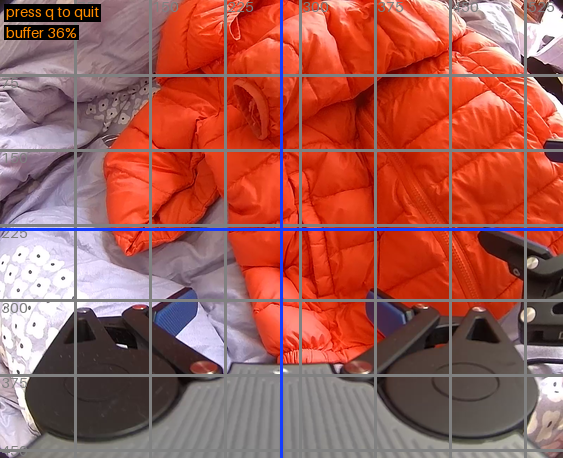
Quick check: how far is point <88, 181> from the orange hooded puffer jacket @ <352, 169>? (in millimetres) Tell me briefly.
The distance of point <88, 181> from the orange hooded puffer jacket @ <352, 169> is about 312mm.
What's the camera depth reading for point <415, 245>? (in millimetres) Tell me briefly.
The camera sees point <415, 245> at a depth of 190mm.
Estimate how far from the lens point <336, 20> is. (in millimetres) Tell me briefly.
The range from the camera to point <336, 20> is 172mm.
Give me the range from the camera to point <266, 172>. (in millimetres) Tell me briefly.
Relative to the camera, point <266, 172> sits at a depth of 226mm.
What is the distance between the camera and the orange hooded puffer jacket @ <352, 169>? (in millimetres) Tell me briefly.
The orange hooded puffer jacket @ <352, 169> appears at a camera distance of 237mm.
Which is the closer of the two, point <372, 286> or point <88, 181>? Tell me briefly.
Point <372, 286> and point <88, 181> differ in depth, and the closer of them is point <372, 286>.
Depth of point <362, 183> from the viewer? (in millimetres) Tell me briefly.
Measured from the camera, point <362, 183> is 238mm away.
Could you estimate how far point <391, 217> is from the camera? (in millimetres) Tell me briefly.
Relative to the camera, point <391, 217> sits at a depth of 211mm.
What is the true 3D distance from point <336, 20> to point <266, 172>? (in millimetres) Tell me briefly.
The straight-line distance between point <336, 20> and point <266, 172> is 160mm.
